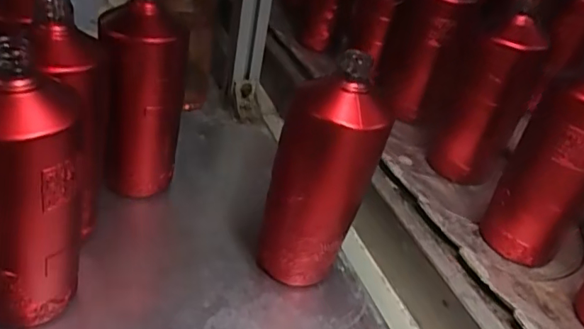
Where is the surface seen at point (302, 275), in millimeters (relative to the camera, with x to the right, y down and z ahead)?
(9, 101, 473)

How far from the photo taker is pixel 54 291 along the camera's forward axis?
0.371 metres

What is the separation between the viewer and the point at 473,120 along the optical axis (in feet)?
2.010

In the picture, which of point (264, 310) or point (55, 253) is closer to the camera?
point (55, 253)

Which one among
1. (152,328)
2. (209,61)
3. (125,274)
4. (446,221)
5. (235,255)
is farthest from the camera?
(209,61)

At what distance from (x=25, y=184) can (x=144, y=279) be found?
0.176m

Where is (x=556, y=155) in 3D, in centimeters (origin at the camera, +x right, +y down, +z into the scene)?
(23.1, -0.8, 47.1)

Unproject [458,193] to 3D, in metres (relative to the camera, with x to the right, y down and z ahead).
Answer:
(0.190, 0.033, 0.610)

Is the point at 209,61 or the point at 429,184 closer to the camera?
the point at 429,184

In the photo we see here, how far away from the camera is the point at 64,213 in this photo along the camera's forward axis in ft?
1.100

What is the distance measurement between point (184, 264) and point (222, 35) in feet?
1.342

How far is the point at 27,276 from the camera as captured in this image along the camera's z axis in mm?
343

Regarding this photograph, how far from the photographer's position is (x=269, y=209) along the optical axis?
467 mm

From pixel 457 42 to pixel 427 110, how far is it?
109 millimetres

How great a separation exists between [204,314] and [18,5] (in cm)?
30.6

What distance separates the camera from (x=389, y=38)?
793mm

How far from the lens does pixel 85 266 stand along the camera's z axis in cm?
44.5

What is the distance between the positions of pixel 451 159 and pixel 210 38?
380mm

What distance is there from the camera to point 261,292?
0.466 metres

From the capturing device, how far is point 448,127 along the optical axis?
0.657 m

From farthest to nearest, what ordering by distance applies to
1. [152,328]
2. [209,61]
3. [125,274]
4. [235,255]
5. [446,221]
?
[209,61] → [446,221] → [235,255] → [125,274] → [152,328]

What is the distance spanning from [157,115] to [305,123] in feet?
0.519

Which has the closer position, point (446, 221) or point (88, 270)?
point (88, 270)
